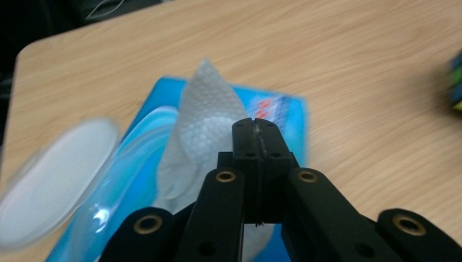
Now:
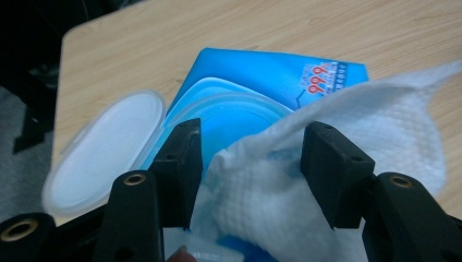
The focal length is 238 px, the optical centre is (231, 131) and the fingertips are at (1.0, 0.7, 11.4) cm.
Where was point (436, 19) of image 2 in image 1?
[372, 54]
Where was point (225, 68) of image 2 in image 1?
[178, 98]
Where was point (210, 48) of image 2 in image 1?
[168, 77]
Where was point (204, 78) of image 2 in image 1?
[159, 107]
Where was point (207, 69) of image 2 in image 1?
[163, 98]
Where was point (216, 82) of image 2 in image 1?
[169, 112]
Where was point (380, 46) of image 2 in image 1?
[325, 76]
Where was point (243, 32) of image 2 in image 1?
[205, 56]
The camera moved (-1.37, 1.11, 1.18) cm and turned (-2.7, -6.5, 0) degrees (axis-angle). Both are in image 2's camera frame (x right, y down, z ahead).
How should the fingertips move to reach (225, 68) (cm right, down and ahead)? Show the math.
Same point in image 1: (178, 98)
Lens distortion: small
With the camera's turn undone = (178, 98) rotated by (2.7, 6.5, 0) degrees = (205, 87)
Shift in x = 205 − 225 = -20 px
Pixels from centre = 205 − 231 = -26 px
Depth = (focal length × move right − pixels from centre × move ahead) ÷ shift = (238 × (-1.37) − (-26) × 1.18) ÷ (-20) = (-326.06 − (-30.68)) ÷ (-20) = -295.38 ÷ (-20) = 14.8 cm
Right of the camera = (x − centre x) × depth ÷ focal length = (225 − 231) × 14.8 ÷ 238 = -0.4 cm
Down from the camera = (y − centre y) × depth ÷ focal length = (68 − 131) × 14.8 ÷ 238 = -3.9 cm
From the fingertips = (right, down, depth) − fingertips = (-0.4, -3.9, 14.8) − (1.0, 0.7, 11.4) = (-1.4, -4.6, 3.4) cm
Is that point where the fingertips would close? no
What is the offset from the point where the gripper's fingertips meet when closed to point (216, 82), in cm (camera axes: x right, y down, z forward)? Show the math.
Same point in image 1: (169, 112)
Lens distortion: small
With the camera's turn undone = (169, 112) rotated by (2.7, 6.5, 0) degrees = (197, 101)
Shift in x = 197 − 216 = -19 px
Pixels from centre = 197 − 231 = -34 px
Depth = (focal length × move right − pixels from centre × move ahead) ÷ shift = (238 × (-1.37) − (-34) × 1.18) ÷ (-19) = (-326.06 − (-40.12)) ÷ (-19) = -285.94 ÷ (-19) = 15.0 cm
Right of the camera = (x − centre x) × depth ÷ focal length = (216 − 231) × 15.0 ÷ 238 = -0.9 cm
Down from the camera = (y − centre y) × depth ÷ focal length = (82 − 131) × 15.0 ÷ 238 = -3.1 cm
From the fingertips = (right, down, depth) − fingertips = (-0.9, -3.1, 15.0) − (1.0, 0.7, 11.4) = (-1.9, -3.8, 3.6) cm
Is that point where the fingertips would close? no
